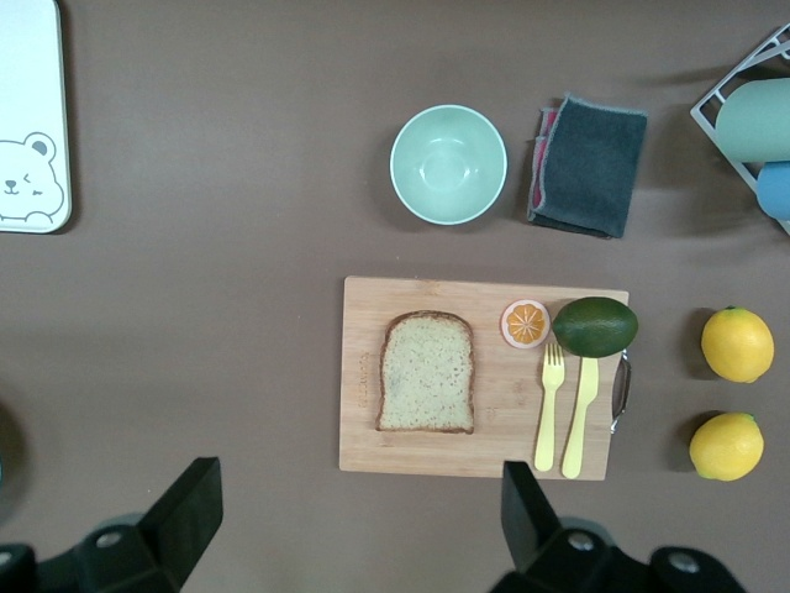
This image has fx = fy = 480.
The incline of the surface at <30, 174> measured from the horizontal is 0 degrees.
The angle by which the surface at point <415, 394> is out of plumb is 89 degrees.
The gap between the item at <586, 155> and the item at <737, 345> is 13.9 centimetres.
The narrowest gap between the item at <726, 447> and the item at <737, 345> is 4.3 centimetres.
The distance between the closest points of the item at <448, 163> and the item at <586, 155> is 3.7 centimetres.
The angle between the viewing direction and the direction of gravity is 8 degrees.
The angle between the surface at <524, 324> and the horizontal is 2 degrees.
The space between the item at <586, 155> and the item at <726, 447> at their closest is 24.3 centimetres.
